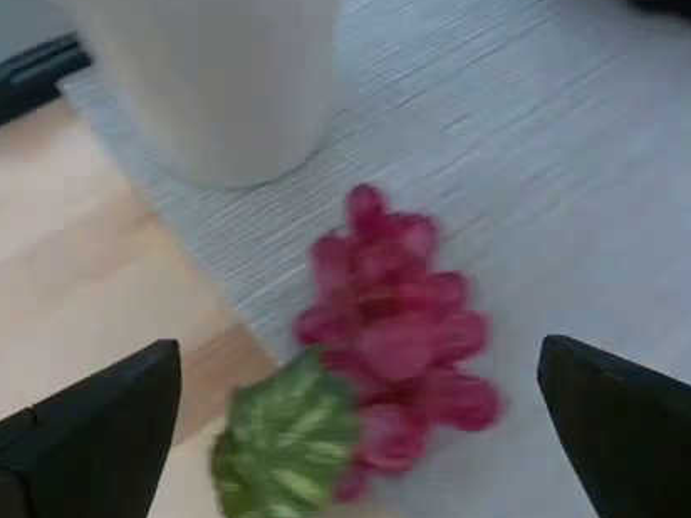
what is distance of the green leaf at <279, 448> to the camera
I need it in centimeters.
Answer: 15.4cm
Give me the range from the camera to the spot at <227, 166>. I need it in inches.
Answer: 10.0in
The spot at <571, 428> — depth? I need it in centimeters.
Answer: 9.8cm
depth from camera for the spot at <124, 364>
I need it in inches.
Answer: 3.5in
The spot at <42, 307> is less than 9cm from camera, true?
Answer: No
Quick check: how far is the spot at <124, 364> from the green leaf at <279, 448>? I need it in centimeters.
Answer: 7.6cm
